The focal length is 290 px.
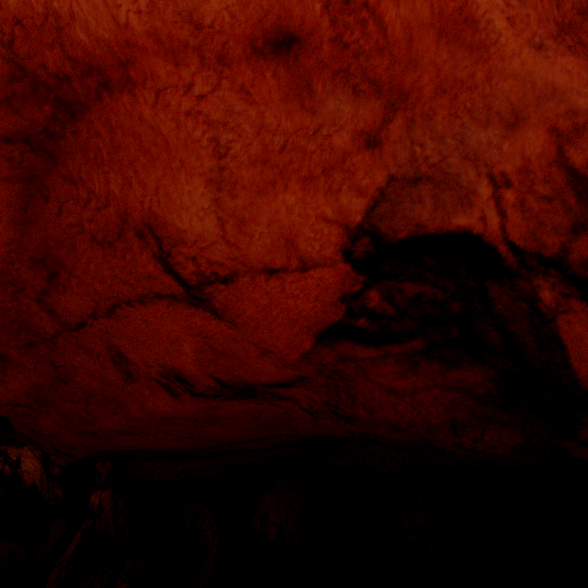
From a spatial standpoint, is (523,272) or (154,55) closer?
(154,55)

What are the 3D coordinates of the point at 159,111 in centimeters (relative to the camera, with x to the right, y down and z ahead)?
(-96, -130, 209)

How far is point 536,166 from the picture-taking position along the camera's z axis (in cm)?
248

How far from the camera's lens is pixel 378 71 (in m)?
2.08

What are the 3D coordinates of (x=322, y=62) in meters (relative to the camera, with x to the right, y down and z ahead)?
(0.20, -1.59, 2.02)

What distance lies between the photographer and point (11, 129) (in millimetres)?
2066

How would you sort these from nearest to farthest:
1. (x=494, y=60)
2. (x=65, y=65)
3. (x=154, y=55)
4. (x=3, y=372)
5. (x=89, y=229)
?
(x=154, y=55), (x=65, y=65), (x=494, y=60), (x=89, y=229), (x=3, y=372)

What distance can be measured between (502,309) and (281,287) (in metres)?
2.17

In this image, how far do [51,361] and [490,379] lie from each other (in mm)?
4943

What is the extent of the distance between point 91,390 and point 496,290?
4.76 m

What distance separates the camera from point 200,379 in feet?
11.4

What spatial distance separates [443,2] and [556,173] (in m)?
1.63

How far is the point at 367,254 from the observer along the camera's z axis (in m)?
2.69

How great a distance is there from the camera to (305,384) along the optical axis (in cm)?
360

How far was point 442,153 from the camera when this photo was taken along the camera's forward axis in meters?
2.39

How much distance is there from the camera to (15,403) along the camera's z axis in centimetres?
391

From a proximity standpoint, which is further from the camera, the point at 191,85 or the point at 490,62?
the point at 490,62

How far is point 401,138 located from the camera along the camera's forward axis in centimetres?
231

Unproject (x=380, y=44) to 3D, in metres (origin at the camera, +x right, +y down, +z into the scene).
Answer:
(0.59, -1.70, 2.01)

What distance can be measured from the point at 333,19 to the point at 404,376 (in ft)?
10.5

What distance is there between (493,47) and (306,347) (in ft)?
9.42

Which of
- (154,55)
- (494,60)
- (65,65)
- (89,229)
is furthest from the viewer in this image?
(89,229)

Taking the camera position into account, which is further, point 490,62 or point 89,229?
point 89,229
